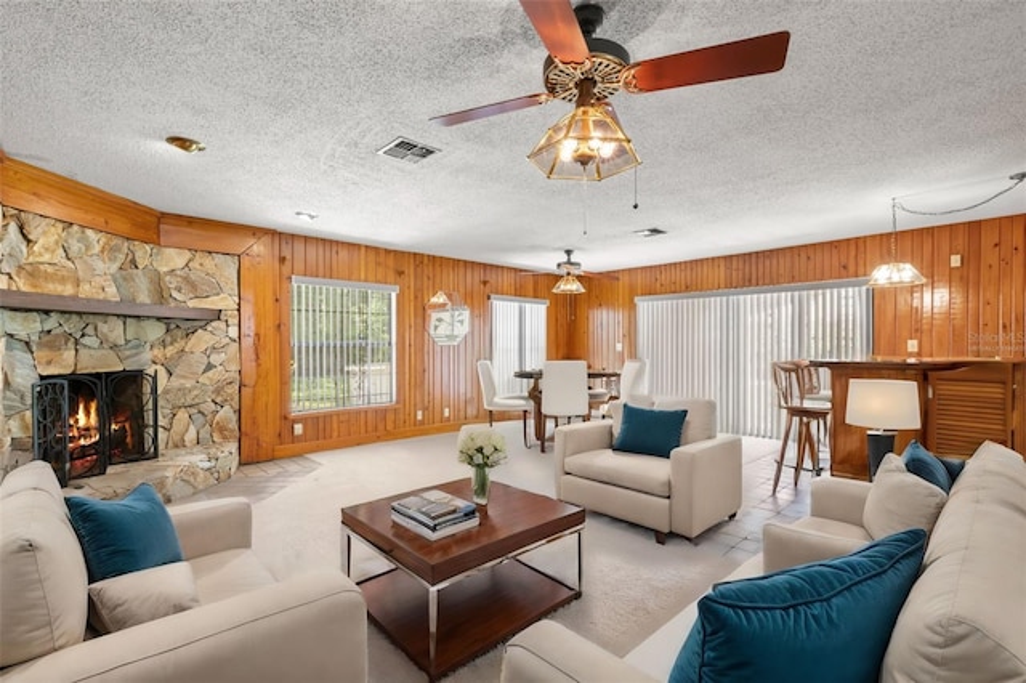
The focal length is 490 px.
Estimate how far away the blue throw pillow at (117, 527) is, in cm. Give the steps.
Edges: (78, 540), (170, 517)
Actual size ≈ 28.1 cm
Apparent size = √((170 − 78)² + (540 − 517)²) = 95 px
Distance from the camera = focal length × actual size ÷ apparent size = 490 × 28.1 ÷ 95 = 144.9 cm
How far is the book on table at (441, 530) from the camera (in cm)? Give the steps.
Edges: (391, 518), (479, 521)
Actual size ≈ 39.2 cm
Apparent size = √((479 − 391)² + (521 − 518)²) = 88 px
Distance from the camera = focal length × actual size ÷ apparent size = 490 × 39.2 ÷ 88 = 218.3 cm
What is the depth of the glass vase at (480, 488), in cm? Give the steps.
Edges: (481, 465), (481, 505)
Actual size ≈ 20.4 cm
Apparent size = 505 − 465 = 40 px
Distance from the camera = focal length × actual size ÷ apparent size = 490 × 20.4 ÷ 40 = 249.9 cm
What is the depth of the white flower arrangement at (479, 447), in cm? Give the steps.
Edges: (457, 449), (506, 449)
Actual size ≈ 24.1 cm
Apparent size = 506 − 457 = 49 px
Distance from the camera = focal length × actual size ÷ apparent size = 490 × 24.1 ÷ 49 = 241.0 cm
